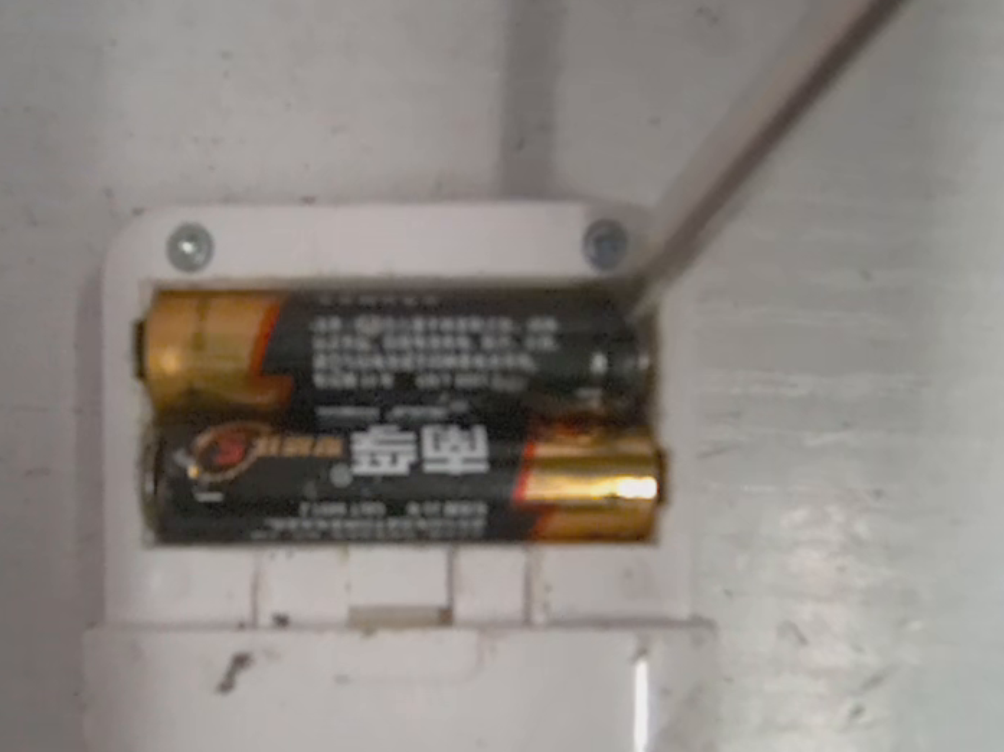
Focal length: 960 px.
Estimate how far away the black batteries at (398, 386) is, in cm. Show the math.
Real span ~ 2.1 cm
Edges: (398, 287), (398, 545)
Span in pixels = 545 - 287 = 258 px
Distance from the camera = focal length * real span / span in pixels = 960 * 2.1 / 258 = 7.8 cm
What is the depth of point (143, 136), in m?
0.10
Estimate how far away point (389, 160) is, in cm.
9.7
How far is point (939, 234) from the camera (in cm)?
9.7
